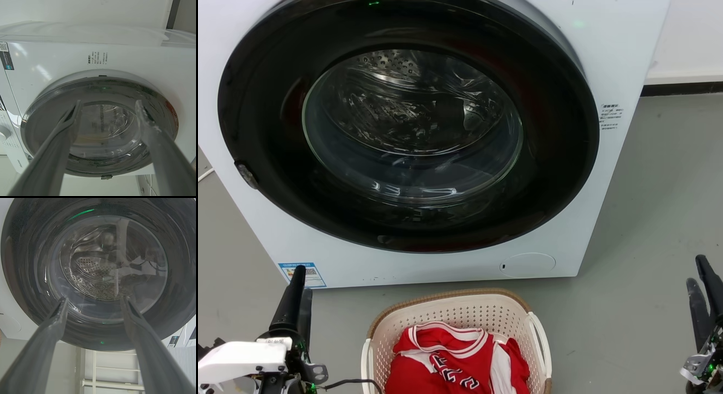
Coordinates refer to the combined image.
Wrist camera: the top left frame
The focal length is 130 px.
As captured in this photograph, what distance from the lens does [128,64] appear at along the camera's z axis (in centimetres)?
34.9

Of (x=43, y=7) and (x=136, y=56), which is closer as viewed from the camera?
(x=136, y=56)

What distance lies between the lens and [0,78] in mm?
360

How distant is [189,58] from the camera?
348mm

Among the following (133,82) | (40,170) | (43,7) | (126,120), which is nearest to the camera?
(40,170)

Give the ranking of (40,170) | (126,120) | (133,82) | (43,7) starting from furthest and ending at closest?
(43,7)
(126,120)
(133,82)
(40,170)

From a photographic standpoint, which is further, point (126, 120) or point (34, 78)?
point (126, 120)

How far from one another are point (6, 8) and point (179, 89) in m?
1.053

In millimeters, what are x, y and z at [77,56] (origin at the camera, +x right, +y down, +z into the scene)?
(-51, -103, 331)

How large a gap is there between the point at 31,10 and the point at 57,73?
0.738 meters

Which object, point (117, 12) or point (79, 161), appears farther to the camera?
point (117, 12)

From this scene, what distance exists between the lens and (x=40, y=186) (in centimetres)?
5.8

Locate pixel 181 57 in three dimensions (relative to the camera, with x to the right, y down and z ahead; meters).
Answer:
(0.227, -0.109, 0.347)

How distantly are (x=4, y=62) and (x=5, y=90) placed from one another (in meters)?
0.084

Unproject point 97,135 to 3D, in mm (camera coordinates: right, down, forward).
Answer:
(-2, 154, 560)

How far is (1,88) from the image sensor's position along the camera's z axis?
376 mm

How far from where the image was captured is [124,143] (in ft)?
1.796

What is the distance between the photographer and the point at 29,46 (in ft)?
1.034

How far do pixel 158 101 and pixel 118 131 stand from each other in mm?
245

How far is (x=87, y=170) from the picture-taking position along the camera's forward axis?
1.865 feet

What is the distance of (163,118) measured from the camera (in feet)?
1.266

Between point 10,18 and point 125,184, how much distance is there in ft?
5.937

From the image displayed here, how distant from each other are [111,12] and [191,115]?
30.24 inches
